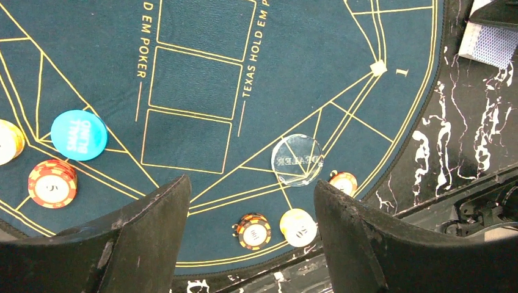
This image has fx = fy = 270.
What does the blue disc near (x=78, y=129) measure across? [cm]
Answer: The blue disc near (x=78, y=129): about 5.1cm.
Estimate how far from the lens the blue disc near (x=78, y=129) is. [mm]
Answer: It's roughly 253mm from the lens.
